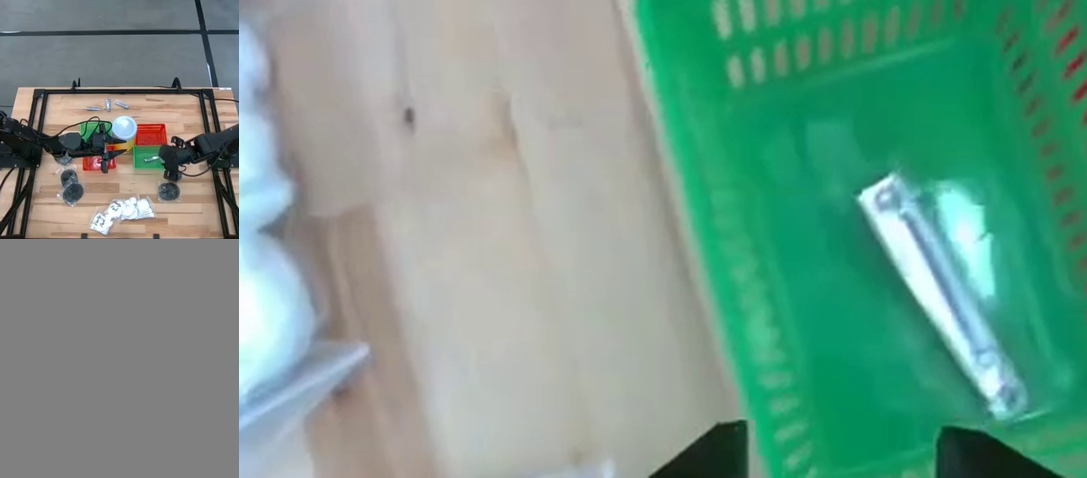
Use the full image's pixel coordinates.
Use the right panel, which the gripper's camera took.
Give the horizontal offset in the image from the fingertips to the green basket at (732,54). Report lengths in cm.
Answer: 2 cm to the left.
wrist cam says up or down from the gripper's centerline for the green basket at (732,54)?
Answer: Up.
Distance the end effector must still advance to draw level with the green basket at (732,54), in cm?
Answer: Around 13 cm.
